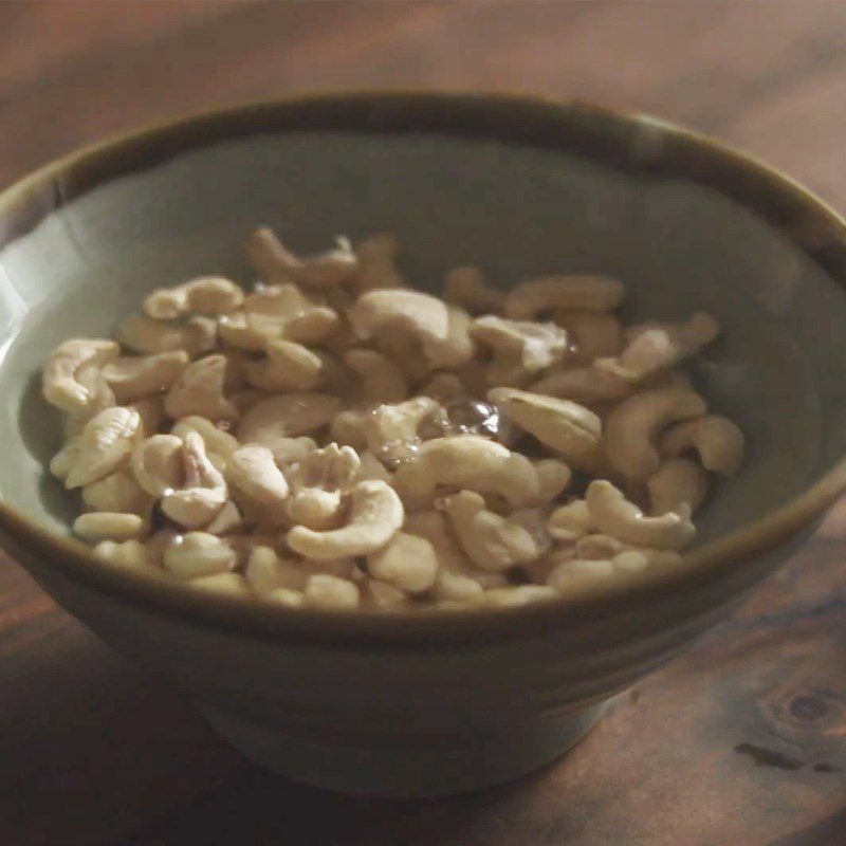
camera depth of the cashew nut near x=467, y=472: 15.0 in
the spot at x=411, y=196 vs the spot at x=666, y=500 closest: The spot at x=666, y=500
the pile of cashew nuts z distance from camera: 15.5 in
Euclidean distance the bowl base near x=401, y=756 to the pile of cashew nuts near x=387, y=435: 2.8 in
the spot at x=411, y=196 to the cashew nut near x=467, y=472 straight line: 3.7 in
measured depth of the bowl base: 13.9 in
